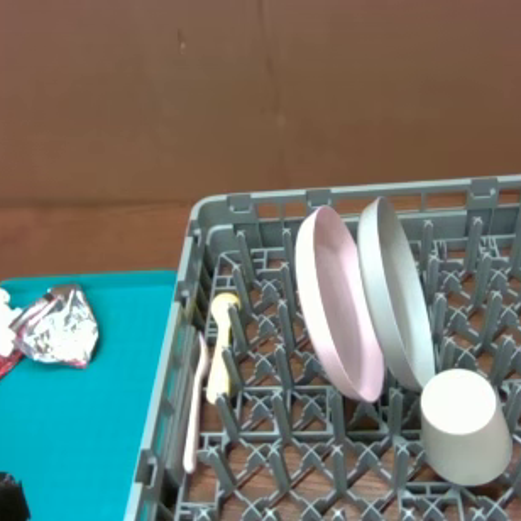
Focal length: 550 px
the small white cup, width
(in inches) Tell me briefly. Approximately 2.7 inches.
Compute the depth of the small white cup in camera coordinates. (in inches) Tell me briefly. 16.3 inches or so.
